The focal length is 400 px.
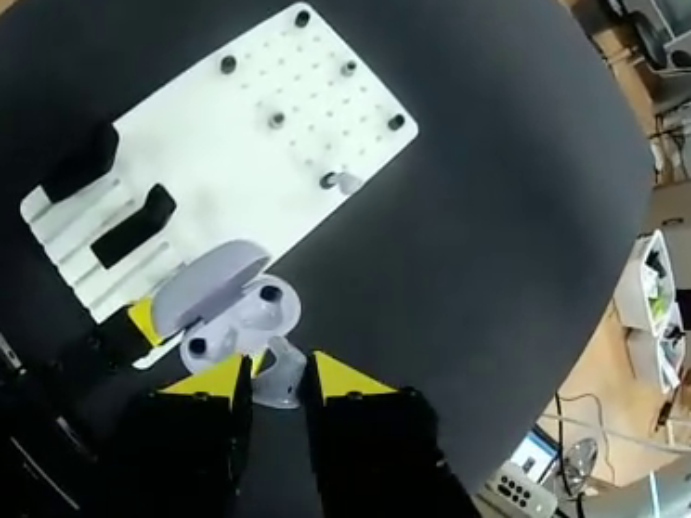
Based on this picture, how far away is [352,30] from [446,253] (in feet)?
0.703

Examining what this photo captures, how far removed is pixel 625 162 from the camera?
1.462 ft

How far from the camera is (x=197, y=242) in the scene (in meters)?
0.262

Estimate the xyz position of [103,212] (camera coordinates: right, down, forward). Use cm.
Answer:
(-16.9, -3.0, 23.8)

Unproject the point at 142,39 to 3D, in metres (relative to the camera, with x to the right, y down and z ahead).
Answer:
(-0.161, -0.176, 0.250)

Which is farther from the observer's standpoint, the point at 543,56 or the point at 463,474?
the point at 543,56

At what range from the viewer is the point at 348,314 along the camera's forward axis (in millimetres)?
303

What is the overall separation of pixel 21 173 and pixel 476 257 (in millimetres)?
390

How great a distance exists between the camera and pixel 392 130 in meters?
0.314

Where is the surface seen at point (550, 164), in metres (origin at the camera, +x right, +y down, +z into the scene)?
(0.230, -0.097, 0.384)

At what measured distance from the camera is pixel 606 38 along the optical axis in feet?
5.085

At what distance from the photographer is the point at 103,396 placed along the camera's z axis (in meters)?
0.240

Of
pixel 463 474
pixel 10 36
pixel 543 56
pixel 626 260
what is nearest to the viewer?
pixel 10 36

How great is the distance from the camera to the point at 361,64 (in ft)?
1.005

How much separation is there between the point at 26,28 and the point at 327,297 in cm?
35.6

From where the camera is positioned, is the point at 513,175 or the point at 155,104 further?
the point at 513,175

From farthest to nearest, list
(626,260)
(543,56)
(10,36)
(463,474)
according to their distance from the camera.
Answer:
(626,260), (543,56), (463,474), (10,36)

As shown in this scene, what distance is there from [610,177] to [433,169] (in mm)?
295

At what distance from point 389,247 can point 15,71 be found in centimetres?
35.4

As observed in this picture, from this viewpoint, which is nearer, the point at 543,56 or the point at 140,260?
the point at 140,260

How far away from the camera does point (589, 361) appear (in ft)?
4.615

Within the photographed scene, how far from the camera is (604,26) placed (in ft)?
4.415

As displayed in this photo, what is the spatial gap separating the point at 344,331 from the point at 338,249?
0.208ft
